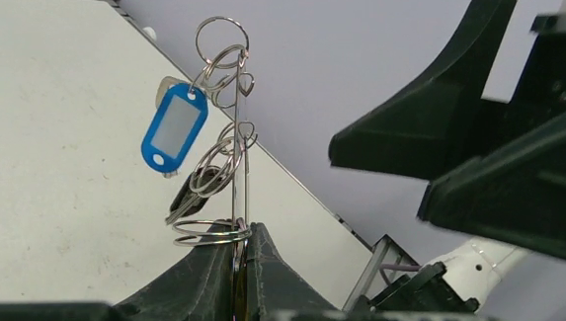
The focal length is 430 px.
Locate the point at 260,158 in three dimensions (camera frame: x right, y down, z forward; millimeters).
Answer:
(-40, -3, 736)

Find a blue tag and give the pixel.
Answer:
[174, 128]

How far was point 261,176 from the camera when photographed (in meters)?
0.70

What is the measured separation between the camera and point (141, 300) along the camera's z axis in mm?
78

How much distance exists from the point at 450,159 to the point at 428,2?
0.54 metres

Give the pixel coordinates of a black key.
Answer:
(188, 200)

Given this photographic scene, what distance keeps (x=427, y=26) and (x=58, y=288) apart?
0.62 m

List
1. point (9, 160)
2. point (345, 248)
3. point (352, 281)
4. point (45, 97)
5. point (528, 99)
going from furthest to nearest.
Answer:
point (345, 248) > point (352, 281) > point (45, 97) > point (9, 160) > point (528, 99)

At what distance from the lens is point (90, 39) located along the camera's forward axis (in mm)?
690

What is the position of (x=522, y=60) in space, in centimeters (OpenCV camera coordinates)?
(34.4, -14.3, 64.3)

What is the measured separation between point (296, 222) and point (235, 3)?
42.9 centimetres

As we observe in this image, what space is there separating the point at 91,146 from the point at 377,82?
465 millimetres

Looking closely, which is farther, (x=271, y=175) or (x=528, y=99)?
(x=271, y=175)

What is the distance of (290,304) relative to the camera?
76 mm

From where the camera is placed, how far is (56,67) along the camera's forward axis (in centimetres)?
58.1

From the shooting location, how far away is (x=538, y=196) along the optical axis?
0.451ft

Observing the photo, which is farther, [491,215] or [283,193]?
[283,193]

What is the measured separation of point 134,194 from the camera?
1.614 ft

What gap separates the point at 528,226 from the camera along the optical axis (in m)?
0.14
